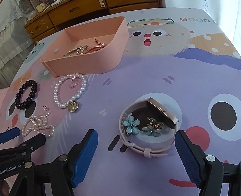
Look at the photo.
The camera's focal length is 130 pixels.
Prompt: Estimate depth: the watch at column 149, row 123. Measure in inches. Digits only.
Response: 5.6

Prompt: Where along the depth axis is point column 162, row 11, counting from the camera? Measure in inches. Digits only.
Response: 12.0

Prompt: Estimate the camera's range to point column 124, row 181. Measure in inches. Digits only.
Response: 4.8

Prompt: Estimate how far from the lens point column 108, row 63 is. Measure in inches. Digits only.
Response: 8.0

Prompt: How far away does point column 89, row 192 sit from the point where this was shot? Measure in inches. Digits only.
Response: 4.9

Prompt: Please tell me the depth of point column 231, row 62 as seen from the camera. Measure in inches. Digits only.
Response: 6.2

